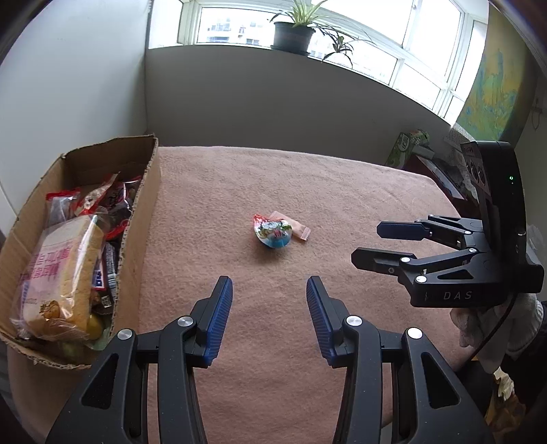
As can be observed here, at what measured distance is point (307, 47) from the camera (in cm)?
54.0

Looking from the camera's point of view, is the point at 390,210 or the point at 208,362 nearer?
the point at 208,362

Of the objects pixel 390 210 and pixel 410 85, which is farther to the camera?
pixel 410 85

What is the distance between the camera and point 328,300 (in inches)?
3.66

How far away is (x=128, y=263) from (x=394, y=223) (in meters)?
0.243

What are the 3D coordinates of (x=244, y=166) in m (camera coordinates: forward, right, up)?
(0.305, -0.037, 0.090)

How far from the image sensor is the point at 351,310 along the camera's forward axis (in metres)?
0.177

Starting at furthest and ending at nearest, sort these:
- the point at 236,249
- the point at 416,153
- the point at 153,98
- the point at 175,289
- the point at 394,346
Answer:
the point at 416,153, the point at 153,98, the point at 236,249, the point at 175,289, the point at 394,346

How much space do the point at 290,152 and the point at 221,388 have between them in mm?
355

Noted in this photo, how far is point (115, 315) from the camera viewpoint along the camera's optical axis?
0.280ft

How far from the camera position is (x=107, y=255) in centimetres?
14.2

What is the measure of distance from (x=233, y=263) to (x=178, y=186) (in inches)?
5.28

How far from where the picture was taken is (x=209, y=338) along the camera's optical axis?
7.1cm

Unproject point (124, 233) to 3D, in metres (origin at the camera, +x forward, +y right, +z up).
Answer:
(0.118, -0.098, -0.004)

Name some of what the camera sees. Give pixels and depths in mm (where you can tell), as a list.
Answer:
- small pink candy wrapper (298, 230): 233 mm
- cardboard box (137, 239): 147 mm
- round jelly cup (274, 233): 205 mm
- pink cloth (308, 191): 291 mm
- potted plant (294, 34)
- green carton (409, 147): 771 mm

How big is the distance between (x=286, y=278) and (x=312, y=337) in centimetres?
6.0

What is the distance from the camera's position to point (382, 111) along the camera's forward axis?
0.720 meters

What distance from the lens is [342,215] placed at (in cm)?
27.1
